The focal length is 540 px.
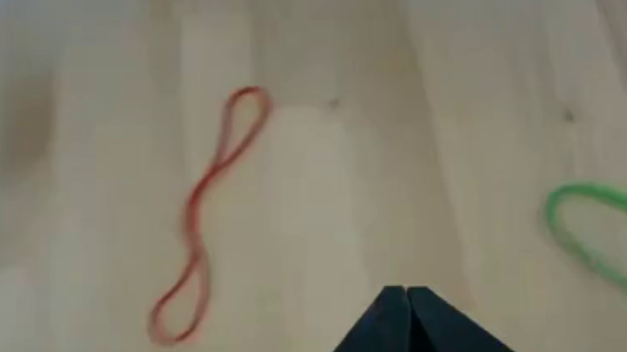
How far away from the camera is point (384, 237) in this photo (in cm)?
26.5

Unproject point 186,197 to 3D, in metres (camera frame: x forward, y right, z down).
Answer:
(0.308, -0.072, 0.013)

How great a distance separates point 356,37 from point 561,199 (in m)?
0.14

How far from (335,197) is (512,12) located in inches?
5.39

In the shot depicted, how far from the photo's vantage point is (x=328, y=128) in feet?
0.97

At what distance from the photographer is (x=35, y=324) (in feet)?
1.01

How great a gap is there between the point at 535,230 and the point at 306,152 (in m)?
0.12

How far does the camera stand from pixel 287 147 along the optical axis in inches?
11.79

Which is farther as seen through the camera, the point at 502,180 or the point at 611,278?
the point at 502,180

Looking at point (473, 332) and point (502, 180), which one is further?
point (502, 180)

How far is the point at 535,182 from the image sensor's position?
0.827ft

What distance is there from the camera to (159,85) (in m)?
0.34

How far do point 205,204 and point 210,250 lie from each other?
2.7 centimetres

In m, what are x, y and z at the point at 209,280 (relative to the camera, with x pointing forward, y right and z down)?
(0.285, -0.055, 0.056)

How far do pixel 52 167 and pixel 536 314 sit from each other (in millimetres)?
296

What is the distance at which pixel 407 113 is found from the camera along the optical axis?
0.28 metres

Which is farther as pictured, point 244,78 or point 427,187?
point 244,78

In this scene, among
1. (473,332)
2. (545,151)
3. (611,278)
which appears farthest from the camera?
(545,151)

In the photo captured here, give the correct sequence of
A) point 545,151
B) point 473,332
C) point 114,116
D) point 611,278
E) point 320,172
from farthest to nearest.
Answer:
point 114,116
point 320,172
point 545,151
point 611,278
point 473,332

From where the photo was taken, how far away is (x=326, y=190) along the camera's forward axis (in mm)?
283

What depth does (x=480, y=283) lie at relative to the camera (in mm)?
243

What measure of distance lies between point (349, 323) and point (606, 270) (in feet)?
0.39

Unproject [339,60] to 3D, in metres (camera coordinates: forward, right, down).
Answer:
(0.309, 0.015, -0.065)
